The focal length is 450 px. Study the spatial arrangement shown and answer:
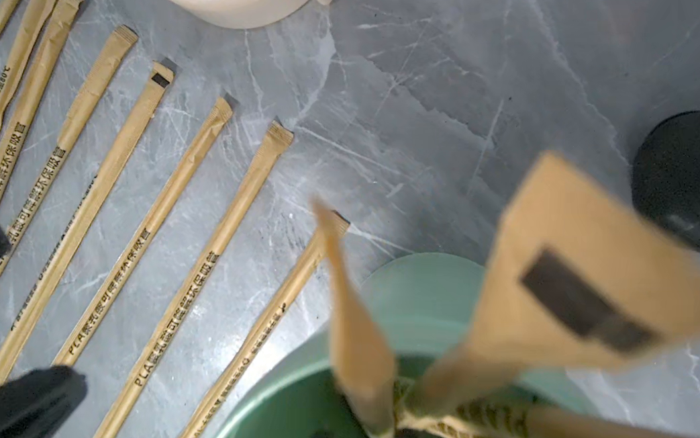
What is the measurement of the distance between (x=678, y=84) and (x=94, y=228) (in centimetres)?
33.0

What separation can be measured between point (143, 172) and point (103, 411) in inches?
5.53

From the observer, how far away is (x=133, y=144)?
0.273 m

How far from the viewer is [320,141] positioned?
251 mm

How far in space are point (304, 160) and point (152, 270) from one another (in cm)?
11.4

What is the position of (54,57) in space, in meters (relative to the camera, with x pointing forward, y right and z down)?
(0.280, -0.186, -0.096)

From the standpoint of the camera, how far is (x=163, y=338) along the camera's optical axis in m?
0.270

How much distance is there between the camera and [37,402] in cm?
8.6

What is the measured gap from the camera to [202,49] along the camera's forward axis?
0.263 metres

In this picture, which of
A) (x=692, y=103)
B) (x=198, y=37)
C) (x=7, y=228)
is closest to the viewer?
(x=692, y=103)

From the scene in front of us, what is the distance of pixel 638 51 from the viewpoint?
218mm

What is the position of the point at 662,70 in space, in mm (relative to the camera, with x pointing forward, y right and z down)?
(216, 151, -68)

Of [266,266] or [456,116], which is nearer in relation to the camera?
[456,116]

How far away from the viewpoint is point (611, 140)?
0.728ft

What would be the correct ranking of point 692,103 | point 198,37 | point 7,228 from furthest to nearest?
point 7,228
point 198,37
point 692,103

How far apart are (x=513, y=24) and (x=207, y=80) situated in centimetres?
17.2

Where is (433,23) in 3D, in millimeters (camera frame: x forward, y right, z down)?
(237, 45, -98)

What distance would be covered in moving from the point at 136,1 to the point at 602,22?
26.3 cm

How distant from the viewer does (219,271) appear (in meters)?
0.266

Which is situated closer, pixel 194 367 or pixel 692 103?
pixel 692 103

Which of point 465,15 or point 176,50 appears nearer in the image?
point 465,15

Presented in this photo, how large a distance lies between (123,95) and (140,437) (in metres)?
0.195

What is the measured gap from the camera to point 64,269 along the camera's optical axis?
11.22 inches
